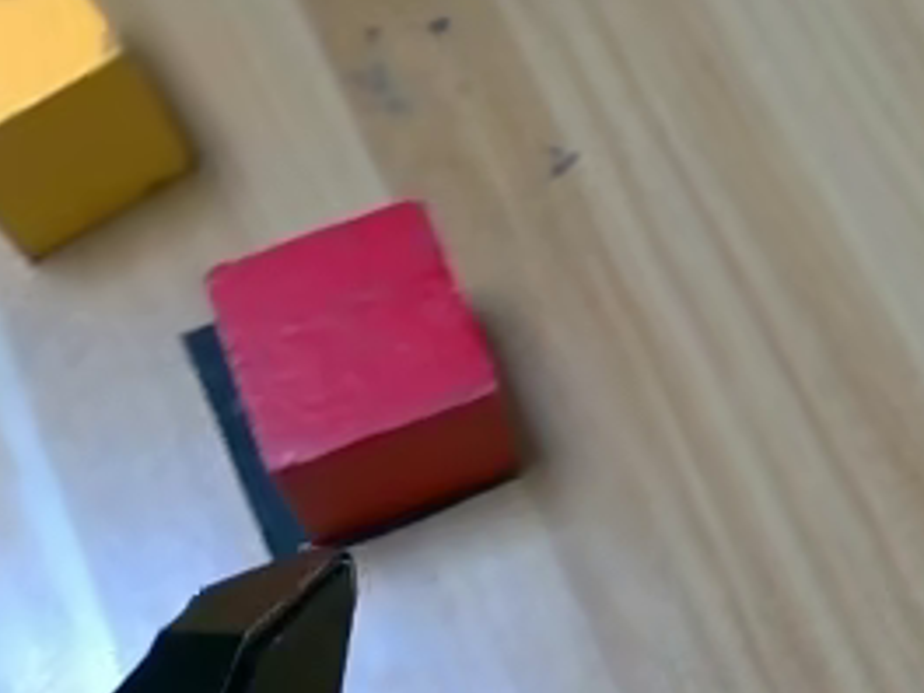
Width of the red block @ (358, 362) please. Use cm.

4.1

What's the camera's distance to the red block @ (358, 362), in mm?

227

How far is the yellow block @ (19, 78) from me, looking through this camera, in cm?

24.4

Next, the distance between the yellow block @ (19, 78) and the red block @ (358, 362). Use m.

0.084

